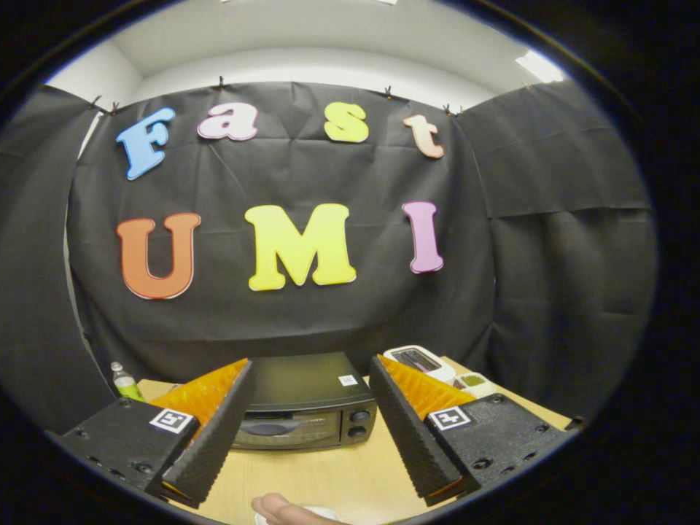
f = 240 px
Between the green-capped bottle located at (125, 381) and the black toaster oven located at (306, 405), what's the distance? 47.2 cm
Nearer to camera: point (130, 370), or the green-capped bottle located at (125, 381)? the green-capped bottle located at (125, 381)
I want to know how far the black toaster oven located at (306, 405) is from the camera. 33.5 cm
